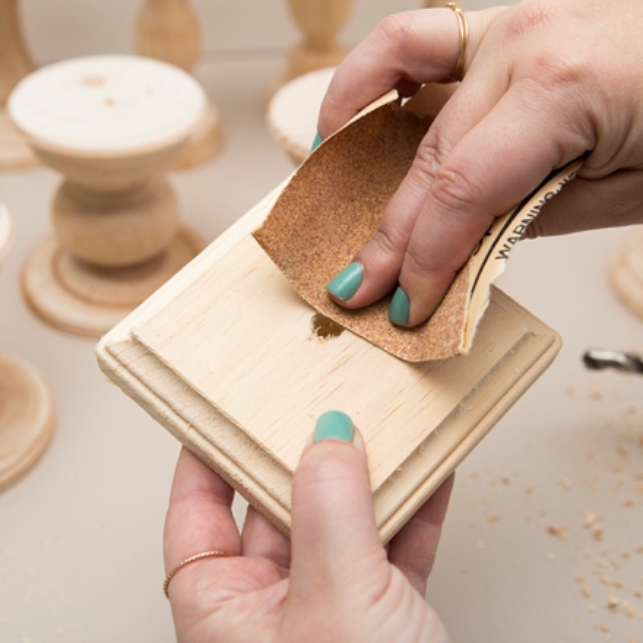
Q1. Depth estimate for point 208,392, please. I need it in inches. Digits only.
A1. 12.5

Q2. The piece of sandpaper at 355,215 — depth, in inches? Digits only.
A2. 13.6

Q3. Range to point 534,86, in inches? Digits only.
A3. 12.5

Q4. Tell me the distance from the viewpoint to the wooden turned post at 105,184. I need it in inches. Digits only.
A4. 18.2

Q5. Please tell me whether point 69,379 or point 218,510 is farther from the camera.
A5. point 69,379

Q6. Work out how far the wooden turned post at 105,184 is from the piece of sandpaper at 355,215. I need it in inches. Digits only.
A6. 5.7

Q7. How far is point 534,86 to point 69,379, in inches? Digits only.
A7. 8.8

